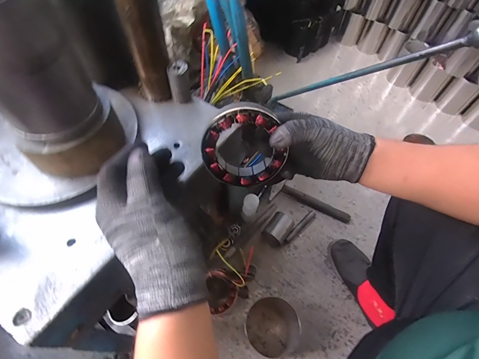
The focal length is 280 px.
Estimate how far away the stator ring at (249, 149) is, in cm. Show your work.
Opposite edges: (201, 150), (288, 150)
Actual size ≈ 12.1 cm
Size in pixels = 288 - 201 = 87 px
Distance from the camera = focal length × actual size / size in pixels = 280 × 12.1 / 87 = 38.9 cm
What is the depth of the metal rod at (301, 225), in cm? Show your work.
Opposite edges: (315, 212), (284, 243)
Actual size ≈ 14.2 cm
Size in pixels = √((315 - 284)² + (243 - 212)²) = 44 px
Distance from the camera = focal length × actual size / size in pixels = 280 × 14.2 / 44 = 90.4 cm
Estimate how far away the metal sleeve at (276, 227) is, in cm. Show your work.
Opposite edges: (288, 215), (268, 244)
Actual size ≈ 10.9 cm
Size in pixels = √((288 - 268)² + (244 - 215)²) = 35 px
Distance from the camera = focal length × actual size / size in pixels = 280 × 10.9 / 35 = 87.2 cm
